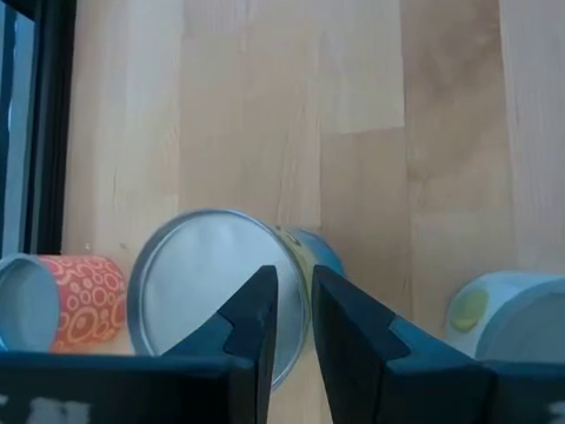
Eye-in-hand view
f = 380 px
[request] Compute the left/right, up/down and forward/back components of the move to the orange-patterned can at [51, 300], in the hand frame. [meters] Just the number. Positive means right and down and forward.
[reply] [-0.125, 0.061, 0.084]
